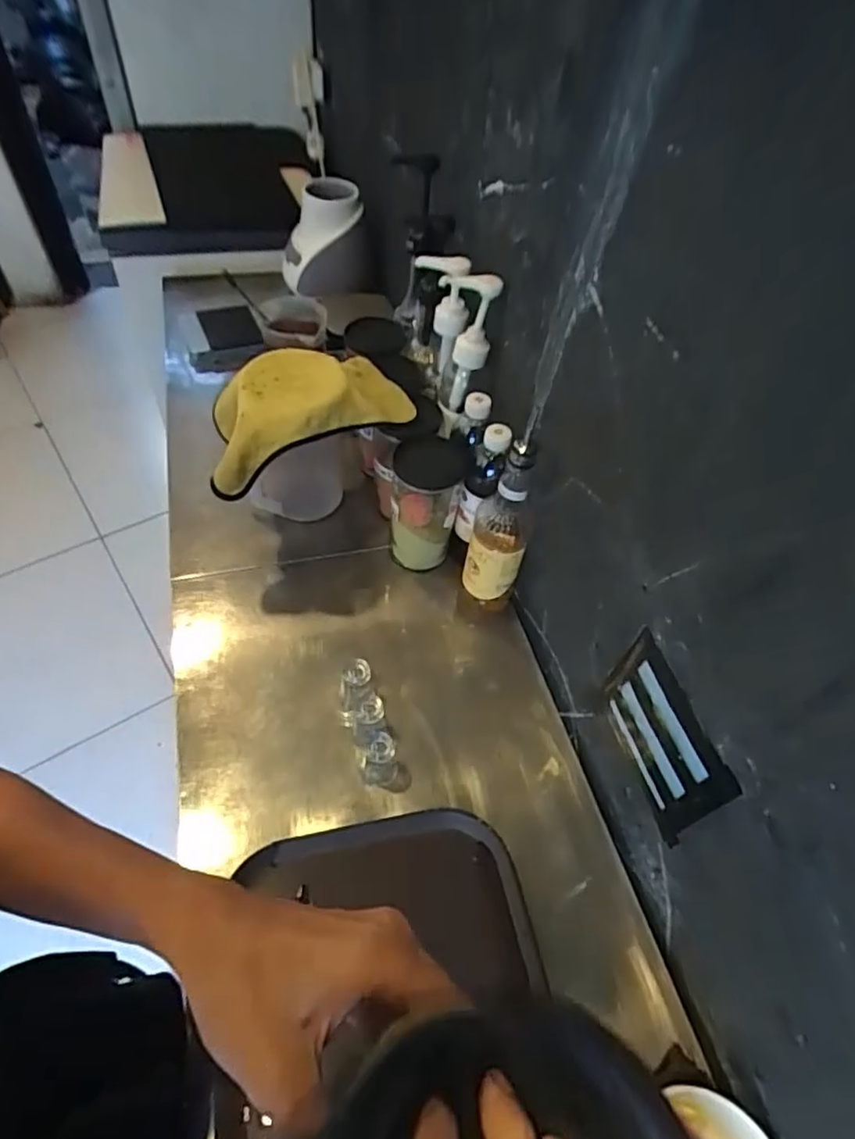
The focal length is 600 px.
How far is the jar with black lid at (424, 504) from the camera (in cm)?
84.7
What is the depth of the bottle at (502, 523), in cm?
77.3
